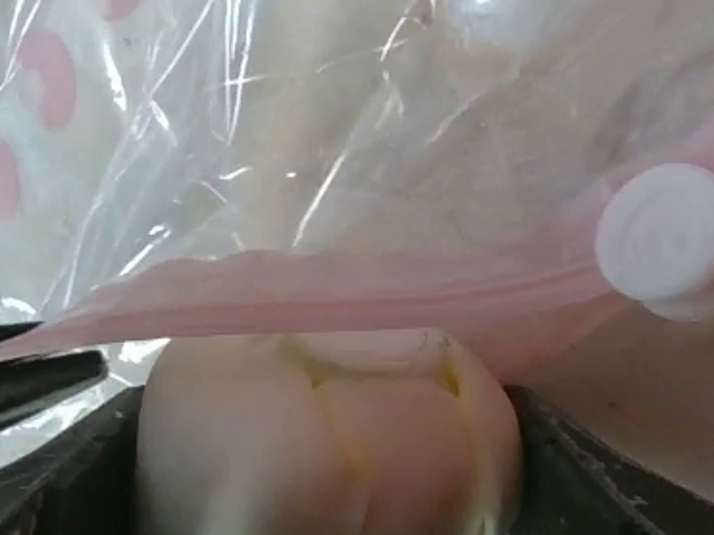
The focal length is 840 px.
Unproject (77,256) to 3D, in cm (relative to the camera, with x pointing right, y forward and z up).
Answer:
(-7.5, 22.2, 0.3)

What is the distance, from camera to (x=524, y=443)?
0.426 ft

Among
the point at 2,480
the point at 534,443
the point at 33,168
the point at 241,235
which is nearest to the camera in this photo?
the point at 2,480

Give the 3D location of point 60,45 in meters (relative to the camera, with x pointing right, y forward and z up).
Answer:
(-0.075, 0.210, 0.056)

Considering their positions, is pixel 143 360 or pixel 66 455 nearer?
pixel 66 455

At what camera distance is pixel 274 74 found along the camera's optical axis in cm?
17.0

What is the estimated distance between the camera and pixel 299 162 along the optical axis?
17.1cm

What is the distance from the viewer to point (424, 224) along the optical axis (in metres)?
0.16

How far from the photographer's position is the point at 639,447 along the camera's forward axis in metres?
0.14

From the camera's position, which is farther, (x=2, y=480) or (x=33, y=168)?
(x=33, y=168)

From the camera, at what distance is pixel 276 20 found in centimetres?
16.8

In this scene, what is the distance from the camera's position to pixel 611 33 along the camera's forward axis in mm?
129

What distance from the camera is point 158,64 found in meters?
0.19

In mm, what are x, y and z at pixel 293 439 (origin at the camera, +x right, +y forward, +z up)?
(-9, 111, -23)

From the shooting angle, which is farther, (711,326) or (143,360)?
(143,360)

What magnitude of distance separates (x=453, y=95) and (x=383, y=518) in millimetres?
75

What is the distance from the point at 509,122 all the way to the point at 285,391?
0.06 m

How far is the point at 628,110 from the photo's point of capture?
0.424 ft

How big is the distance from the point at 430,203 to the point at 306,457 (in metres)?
0.06

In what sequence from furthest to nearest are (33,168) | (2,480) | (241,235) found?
1. (33,168)
2. (241,235)
3. (2,480)

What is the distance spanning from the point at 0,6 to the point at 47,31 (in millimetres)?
21

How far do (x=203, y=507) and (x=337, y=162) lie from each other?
7.7 cm

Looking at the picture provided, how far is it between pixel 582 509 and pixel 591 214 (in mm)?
53
